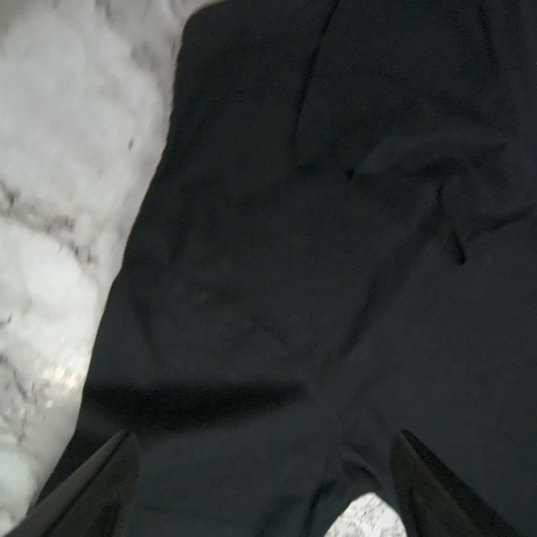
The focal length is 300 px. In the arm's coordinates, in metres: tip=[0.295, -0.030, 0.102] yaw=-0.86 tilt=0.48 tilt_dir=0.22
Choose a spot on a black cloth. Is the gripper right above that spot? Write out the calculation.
Black cloth: at (405, 245)
Spot straight below the gripper: (223, 349)
Error right in the image ≈ 0.129 m
Error up in the image ≈ 0.063 m
Image right, in the arm's axes = (cos(yaw), sin(yaw)) = (cos(-0.86), sin(-0.86)) = (0.652, -0.758)
Image up, in the arm's axes = (-sin(yaw), cos(yaw)) = (0.758, 0.652)
Move = error right × image right + error up × image up = 0.129 × (0.652, -0.758) + 0.063 × (0.758, 0.652) = (0.132, -0.057) m
New position = tip + move = (0.295, -0.030) + (0.132, -0.057) = (0.427, -0.087) m
Length of the move = √(0.132² + (-0.057)²) = 0.144 m
Lined up (within 0.02 m)? 0.144 ≥ 0.02, so no
